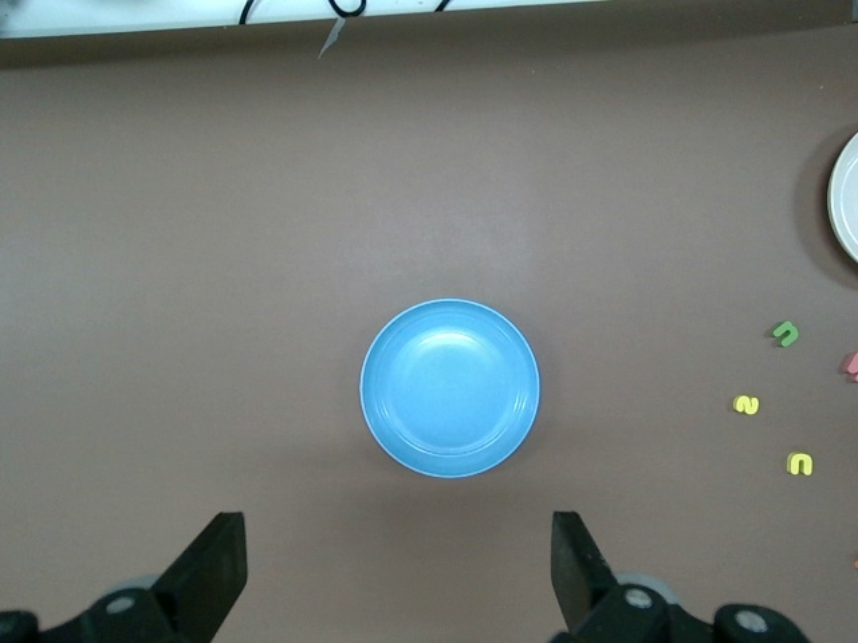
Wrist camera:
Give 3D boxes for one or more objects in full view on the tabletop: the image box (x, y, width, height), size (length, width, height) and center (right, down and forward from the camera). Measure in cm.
blue plate: [361, 299, 179, 179]; [19.3, 19.1, 1.8]; [2.4, 7.5, 58.5] cm

